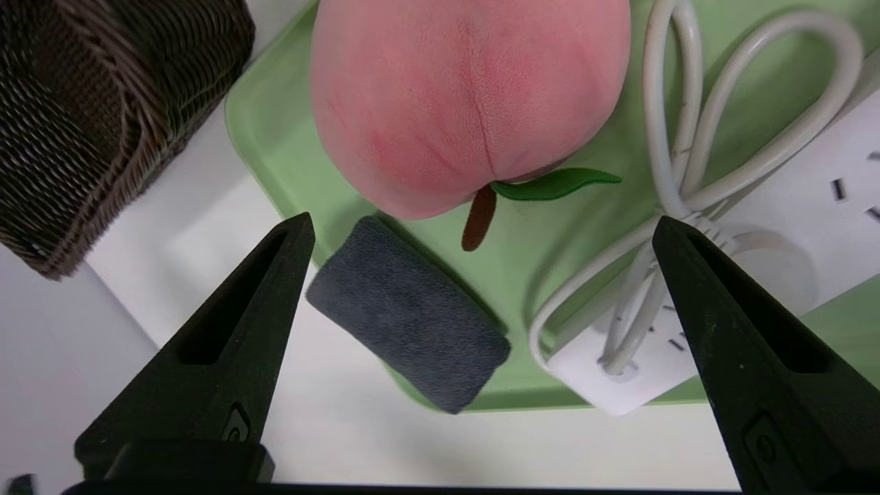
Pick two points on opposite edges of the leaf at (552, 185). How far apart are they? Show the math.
Actual size ~ 4.3 cm
Edge pixels: (501, 195), (612, 174)
Size in pixels = sqrt((612 - 501)**2 + (195 - 174)**2) = 113 px
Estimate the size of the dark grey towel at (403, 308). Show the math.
Actual size ~ 11.3 cm
Edge pixels: (335, 253), (488, 378)
Size in pixels = sqrt((488 - 335)**2 + (378 - 253)**2) = 198 px
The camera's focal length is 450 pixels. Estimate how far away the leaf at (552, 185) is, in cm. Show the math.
Distance = focal length * actual size / size in pixels = 450 * 4.3 / 113 = 17.1 cm
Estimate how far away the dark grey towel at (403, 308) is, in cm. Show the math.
Distance = focal length * actual size / size in pixels = 450 * 11.3 / 198 = 25.7 cm
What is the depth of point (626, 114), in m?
0.187
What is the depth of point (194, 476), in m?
0.054
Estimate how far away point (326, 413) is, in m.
0.464
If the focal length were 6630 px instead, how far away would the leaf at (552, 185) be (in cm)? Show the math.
Distance = focal length * actual size / size in pixels = 6630 * 4.3 / 113 = 252.3 cm
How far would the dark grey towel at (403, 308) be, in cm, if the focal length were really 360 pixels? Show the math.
Distance = focal length * actual size / size in pixels = 360 * 11.3 / 198 = 20.5 cm
